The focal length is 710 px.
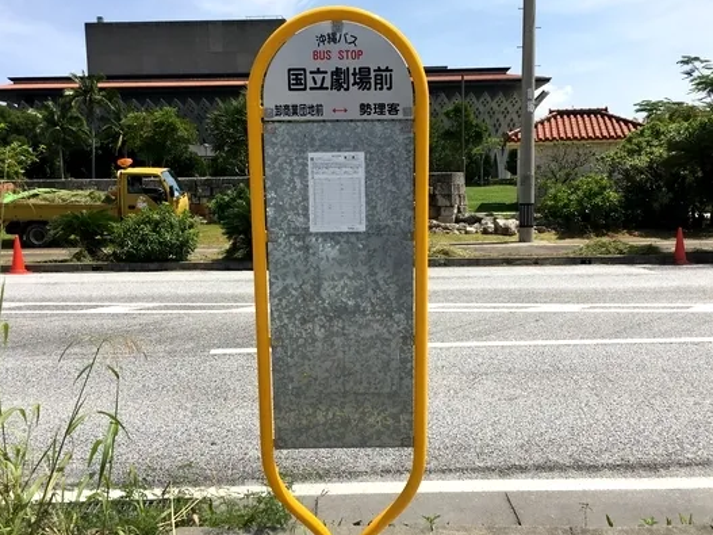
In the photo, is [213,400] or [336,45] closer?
[336,45]

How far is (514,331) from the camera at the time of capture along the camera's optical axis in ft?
25.0

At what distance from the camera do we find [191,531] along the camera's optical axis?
2.87 m

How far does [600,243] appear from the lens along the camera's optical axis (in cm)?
1513

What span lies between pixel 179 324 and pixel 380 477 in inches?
184

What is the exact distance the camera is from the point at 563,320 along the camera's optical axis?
8173mm

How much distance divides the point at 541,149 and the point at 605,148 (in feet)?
6.84

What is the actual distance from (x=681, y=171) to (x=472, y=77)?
45554mm

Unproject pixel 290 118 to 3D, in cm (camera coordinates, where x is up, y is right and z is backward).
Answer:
(48, -22, -231)

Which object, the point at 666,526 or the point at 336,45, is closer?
the point at 336,45

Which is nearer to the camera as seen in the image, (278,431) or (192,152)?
(278,431)

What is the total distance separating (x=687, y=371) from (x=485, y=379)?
1.72m

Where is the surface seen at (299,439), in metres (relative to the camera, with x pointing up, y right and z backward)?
(-0.61, -0.20, -2.52)

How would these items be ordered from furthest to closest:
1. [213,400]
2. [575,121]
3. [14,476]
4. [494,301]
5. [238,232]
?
[575,121], [238,232], [494,301], [213,400], [14,476]

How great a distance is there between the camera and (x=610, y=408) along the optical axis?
5.10m

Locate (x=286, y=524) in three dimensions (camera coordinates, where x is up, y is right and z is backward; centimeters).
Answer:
(-107, -29, -297)

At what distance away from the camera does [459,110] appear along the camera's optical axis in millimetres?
44728

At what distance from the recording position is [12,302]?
32.5 ft

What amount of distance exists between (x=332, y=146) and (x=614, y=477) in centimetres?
275

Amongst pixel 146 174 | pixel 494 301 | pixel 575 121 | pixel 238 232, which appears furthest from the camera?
pixel 575 121

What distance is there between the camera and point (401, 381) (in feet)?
8.11

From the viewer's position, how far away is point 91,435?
15.7ft

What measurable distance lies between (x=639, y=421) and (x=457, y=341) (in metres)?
2.54
